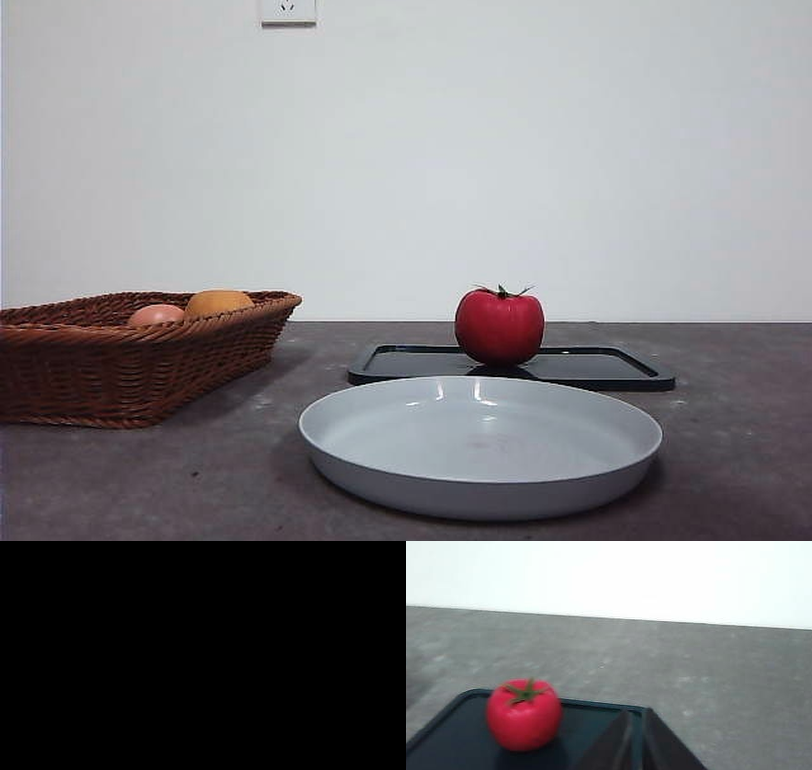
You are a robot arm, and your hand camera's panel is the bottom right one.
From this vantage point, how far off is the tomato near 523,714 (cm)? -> 43.2cm
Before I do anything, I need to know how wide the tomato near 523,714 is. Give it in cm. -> 7.9cm
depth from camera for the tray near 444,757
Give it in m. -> 0.455m
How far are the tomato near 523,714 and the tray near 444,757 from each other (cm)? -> 10.8cm
